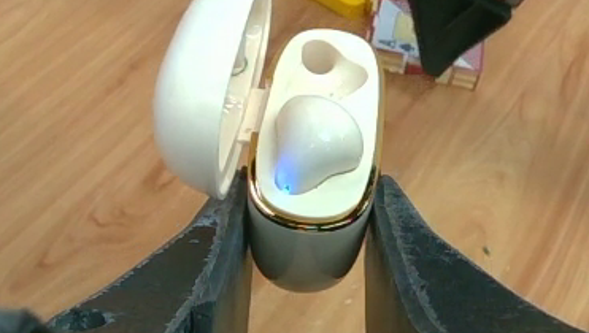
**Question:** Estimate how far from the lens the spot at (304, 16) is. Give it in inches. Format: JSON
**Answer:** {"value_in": 22.2}

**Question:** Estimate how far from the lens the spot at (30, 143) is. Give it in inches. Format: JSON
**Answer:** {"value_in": 18.8}

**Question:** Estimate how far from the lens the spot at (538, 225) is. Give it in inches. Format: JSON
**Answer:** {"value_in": 18.2}

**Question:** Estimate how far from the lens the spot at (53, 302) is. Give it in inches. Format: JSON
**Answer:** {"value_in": 16.4}

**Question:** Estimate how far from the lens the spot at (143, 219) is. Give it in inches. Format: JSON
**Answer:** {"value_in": 17.7}

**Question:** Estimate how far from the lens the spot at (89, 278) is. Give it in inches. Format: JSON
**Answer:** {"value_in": 16.7}

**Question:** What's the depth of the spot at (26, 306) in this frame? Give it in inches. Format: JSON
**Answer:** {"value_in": 16.3}

